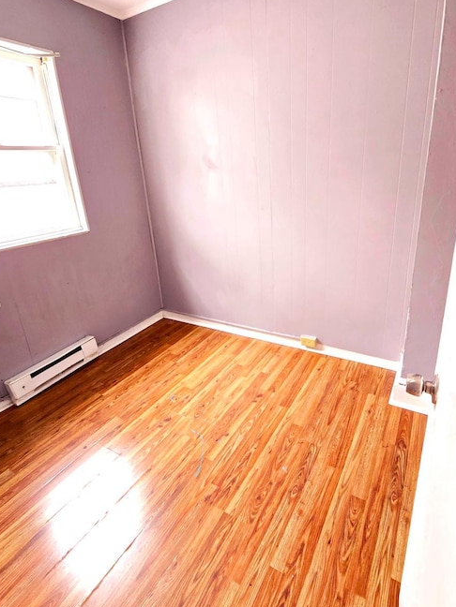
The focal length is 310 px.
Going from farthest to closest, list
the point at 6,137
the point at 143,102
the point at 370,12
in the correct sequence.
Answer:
the point at 143,102, the point at 6,137, the point at 370,12

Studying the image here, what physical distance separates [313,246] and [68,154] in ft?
5.93

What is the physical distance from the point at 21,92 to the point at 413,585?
2907 mm

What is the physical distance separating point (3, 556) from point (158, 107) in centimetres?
263

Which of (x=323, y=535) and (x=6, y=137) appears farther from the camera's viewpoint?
(x=6, y=137)

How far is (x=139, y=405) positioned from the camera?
2.00 metres

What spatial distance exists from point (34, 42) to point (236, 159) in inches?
55.0

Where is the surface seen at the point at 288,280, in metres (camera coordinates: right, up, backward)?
(0.45, 0.19, -2.22)

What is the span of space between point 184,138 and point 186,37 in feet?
2.07

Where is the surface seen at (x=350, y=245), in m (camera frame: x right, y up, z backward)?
(0.80, 0.39, -1.89)

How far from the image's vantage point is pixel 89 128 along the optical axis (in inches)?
84.0

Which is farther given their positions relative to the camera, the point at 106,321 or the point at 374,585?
the point at 106,321

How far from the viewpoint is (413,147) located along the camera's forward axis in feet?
4.91

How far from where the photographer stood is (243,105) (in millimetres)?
1882

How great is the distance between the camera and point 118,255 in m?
2.55

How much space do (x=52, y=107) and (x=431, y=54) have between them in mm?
2284

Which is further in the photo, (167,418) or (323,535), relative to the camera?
(167,418)

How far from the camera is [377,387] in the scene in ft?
6.22

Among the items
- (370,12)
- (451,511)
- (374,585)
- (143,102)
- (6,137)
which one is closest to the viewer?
(451,511)

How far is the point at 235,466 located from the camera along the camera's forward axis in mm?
1546

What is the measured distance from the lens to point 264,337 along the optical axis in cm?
253

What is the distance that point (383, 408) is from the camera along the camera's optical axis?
174 centimetres

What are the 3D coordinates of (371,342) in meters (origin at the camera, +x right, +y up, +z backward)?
(0.98, -0.25, -2.06)
